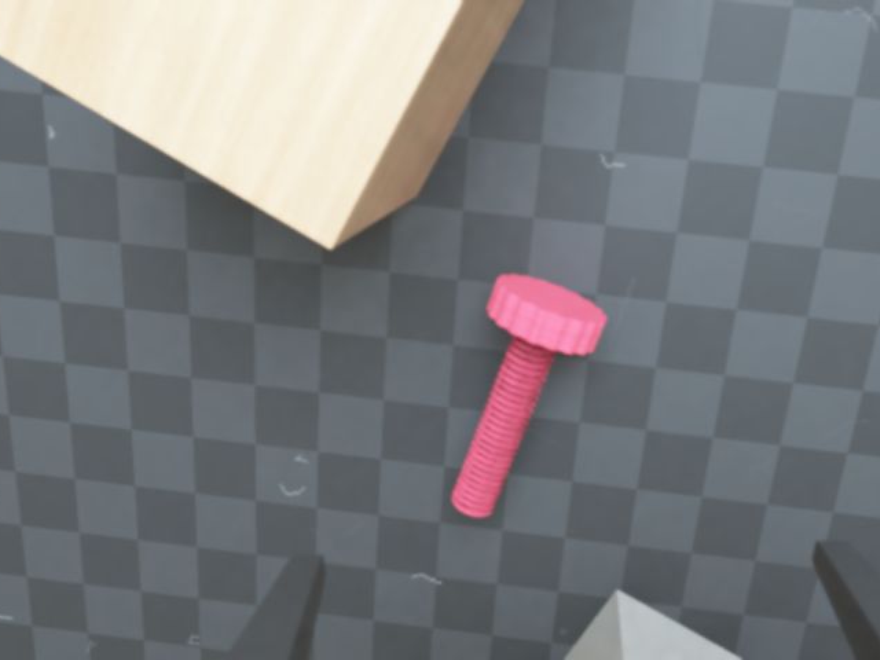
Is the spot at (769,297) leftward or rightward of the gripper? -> Right
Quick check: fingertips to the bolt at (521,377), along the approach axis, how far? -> 57 mm
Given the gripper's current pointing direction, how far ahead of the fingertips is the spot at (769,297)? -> 69 mm
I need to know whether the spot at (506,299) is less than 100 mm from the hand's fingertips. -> Yes
